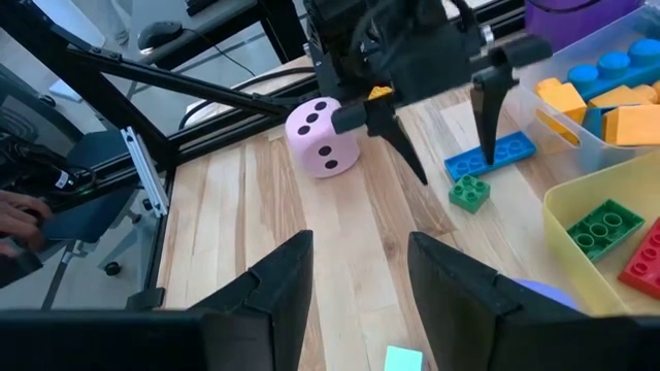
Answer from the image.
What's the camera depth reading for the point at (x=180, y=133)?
roughly 622 millimetres

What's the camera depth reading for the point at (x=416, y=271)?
roughly 98 millimetres

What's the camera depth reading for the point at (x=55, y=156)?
roughly 633 millimetres

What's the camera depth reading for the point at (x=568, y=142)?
roughly 328 millimetres

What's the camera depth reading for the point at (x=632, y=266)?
roughly 277 millimetres

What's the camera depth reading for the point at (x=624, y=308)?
roughly 227 millimetres

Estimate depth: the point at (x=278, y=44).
roughly 929 millimetres

